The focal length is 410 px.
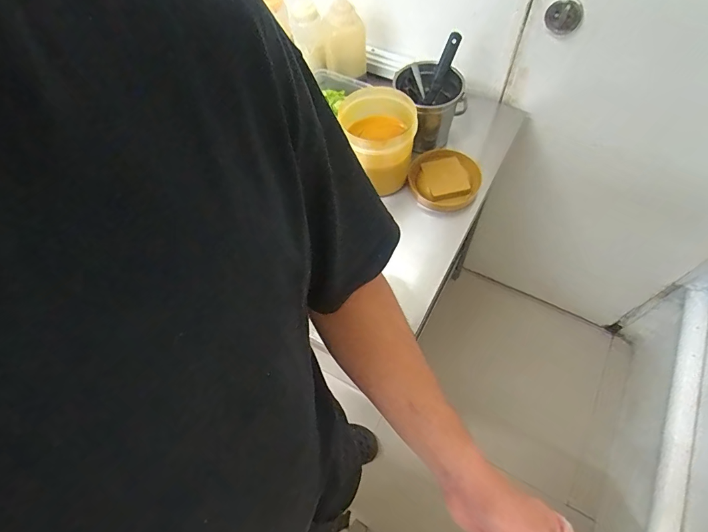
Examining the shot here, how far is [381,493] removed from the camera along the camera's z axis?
121.9 centimetres

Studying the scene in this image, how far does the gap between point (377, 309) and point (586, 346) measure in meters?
1.177

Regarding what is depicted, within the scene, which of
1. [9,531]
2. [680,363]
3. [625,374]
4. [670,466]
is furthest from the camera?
[625,374]

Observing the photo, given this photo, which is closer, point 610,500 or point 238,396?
point 238,396

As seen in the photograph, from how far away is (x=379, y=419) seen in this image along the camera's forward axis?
1270 mm

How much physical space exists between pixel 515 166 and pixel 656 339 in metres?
0.680

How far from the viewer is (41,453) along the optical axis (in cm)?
30.5

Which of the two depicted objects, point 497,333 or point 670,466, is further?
point 497,333

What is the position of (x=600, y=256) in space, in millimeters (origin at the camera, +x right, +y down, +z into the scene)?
(708, -26, 1184)

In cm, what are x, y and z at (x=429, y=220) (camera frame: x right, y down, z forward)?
(14.1, -8.4, 76.3)

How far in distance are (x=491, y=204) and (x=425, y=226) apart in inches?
23.77

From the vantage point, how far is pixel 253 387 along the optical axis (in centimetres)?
37.3

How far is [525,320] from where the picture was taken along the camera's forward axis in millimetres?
1407

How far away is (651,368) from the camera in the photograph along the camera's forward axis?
3.927 ft

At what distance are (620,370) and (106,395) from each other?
1375 millimetres

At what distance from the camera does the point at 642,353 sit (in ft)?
4.191

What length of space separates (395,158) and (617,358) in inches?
40.79

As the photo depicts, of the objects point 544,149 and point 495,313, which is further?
point 495,313

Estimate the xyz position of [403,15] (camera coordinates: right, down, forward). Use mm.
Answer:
(103, -517, 851)

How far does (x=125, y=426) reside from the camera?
338mm

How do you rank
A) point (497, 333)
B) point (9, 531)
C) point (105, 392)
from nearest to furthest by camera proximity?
point (9, 531) < point (105, 392) < point (497, 333)

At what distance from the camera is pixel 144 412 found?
1.138 ft

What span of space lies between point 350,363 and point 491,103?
0.718 meters
